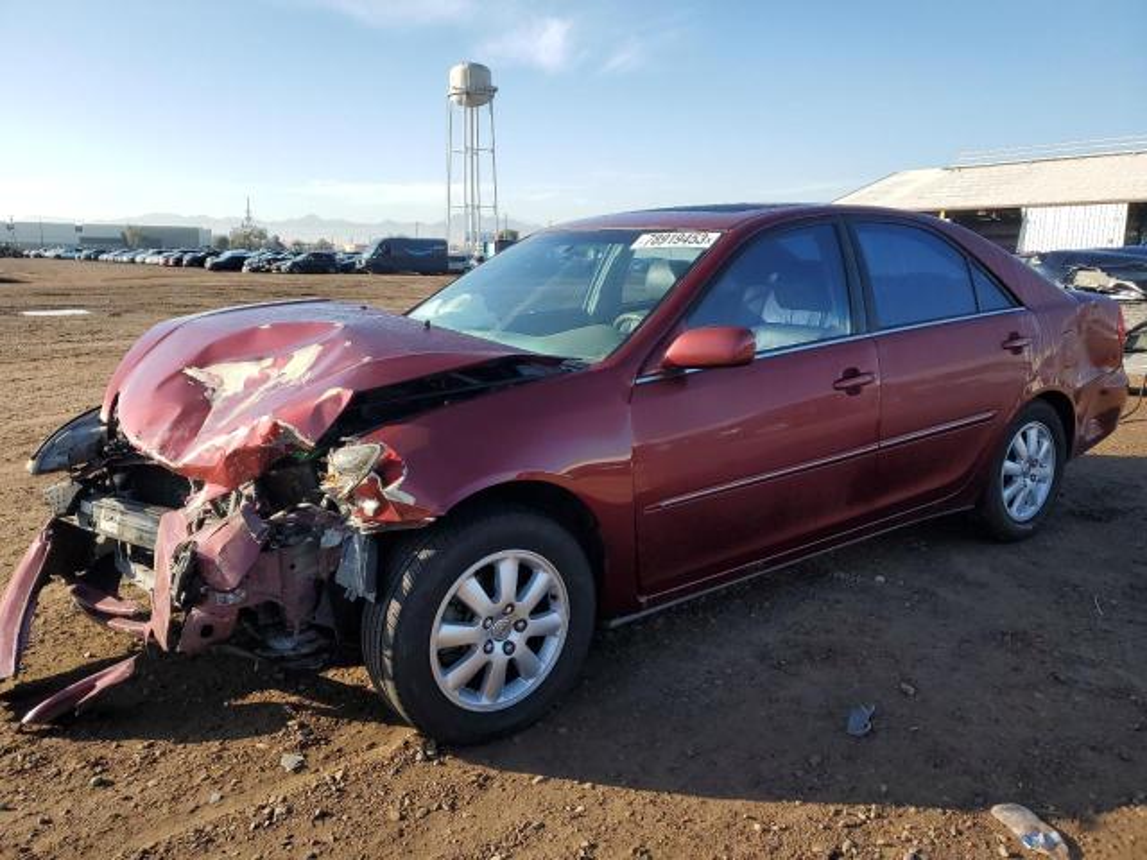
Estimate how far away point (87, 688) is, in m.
2.975
